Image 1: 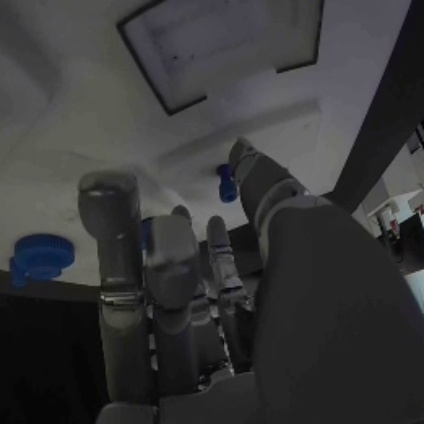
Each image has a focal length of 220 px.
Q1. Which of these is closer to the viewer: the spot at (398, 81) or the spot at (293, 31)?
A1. The spot at (293, 31)

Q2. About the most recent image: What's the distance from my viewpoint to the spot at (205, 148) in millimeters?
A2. 138 mm

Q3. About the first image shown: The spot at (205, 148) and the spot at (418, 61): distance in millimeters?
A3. 160 mm

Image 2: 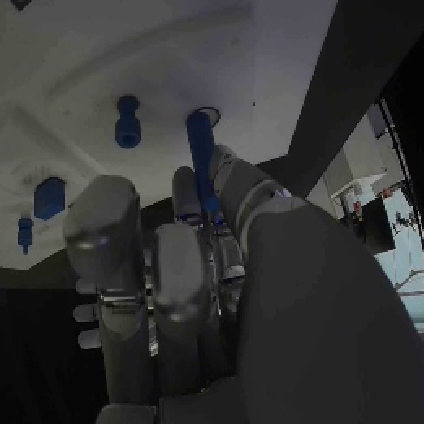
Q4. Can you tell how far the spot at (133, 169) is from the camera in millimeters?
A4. 177 mm

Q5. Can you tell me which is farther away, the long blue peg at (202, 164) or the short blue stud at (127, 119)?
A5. The long blue peg

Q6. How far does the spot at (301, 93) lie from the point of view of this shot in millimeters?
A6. 154 mm

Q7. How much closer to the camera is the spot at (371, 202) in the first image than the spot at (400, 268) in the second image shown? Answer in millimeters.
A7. 1269 mm

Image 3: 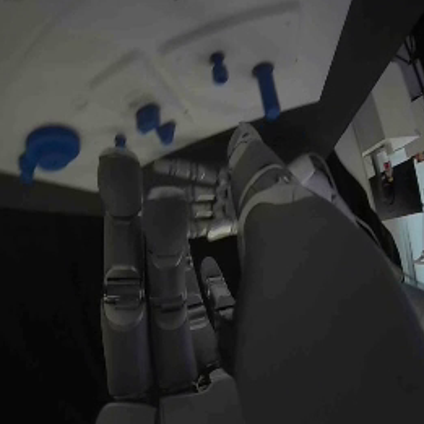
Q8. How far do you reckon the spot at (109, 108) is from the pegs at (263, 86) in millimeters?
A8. 150 mm

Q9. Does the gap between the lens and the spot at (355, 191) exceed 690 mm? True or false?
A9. True

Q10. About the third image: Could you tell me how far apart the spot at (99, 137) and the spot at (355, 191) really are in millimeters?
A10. 1464 mm

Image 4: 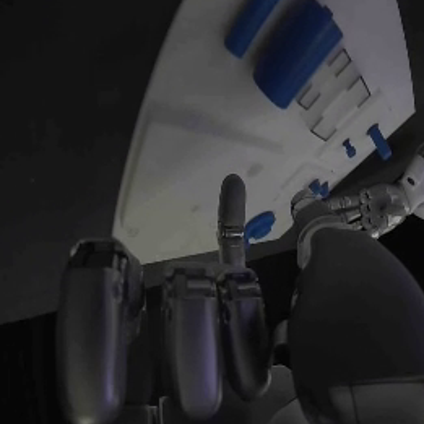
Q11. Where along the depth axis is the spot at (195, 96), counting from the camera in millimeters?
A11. 155 mm

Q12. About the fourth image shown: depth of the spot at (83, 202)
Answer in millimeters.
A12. 191 mm

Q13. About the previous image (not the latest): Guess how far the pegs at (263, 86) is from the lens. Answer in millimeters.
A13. 188 mm

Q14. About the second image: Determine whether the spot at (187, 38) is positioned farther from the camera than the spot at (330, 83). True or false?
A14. False

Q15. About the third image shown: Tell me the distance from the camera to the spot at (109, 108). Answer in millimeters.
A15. 204 mm

